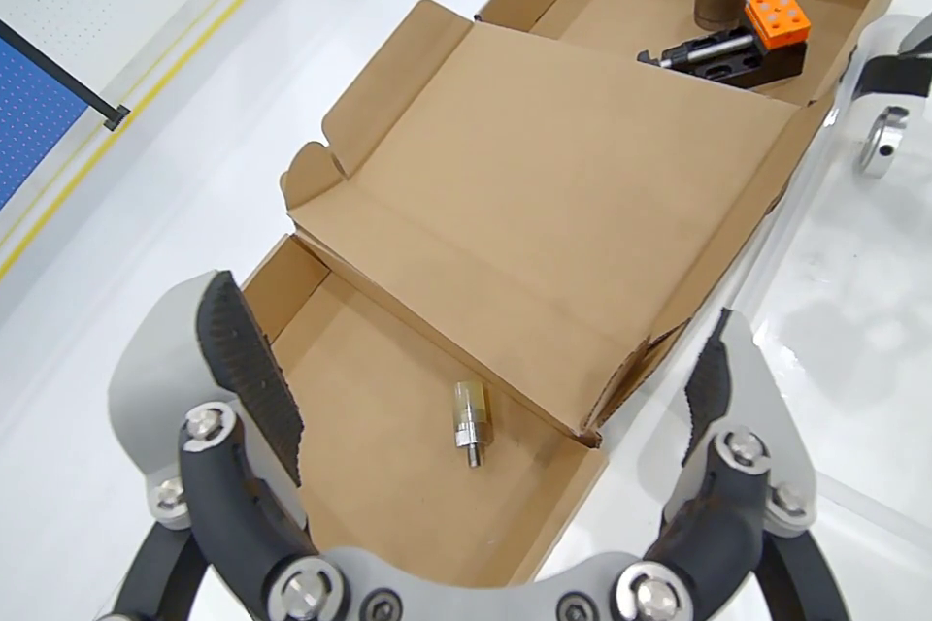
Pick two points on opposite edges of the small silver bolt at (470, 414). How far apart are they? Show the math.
Real size ~ 6.1 cm
Edge pixels: (468, 382), (474, 468)
Size in pixels = sqrt((474 - 468)**2 + (468 - 382)**2) = 86 px
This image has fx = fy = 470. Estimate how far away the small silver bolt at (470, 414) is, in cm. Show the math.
Depth = focal length * real size / size in pixels = 470 * 6.1 / 86 = 33.3 cm
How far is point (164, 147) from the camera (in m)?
1.947
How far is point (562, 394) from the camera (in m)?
0.271
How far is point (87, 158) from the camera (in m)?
2.134
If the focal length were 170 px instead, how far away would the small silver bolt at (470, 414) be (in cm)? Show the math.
Depth = focal length * real size / size in pixels = 170 * 6.1 / 86 = 12.1 cm
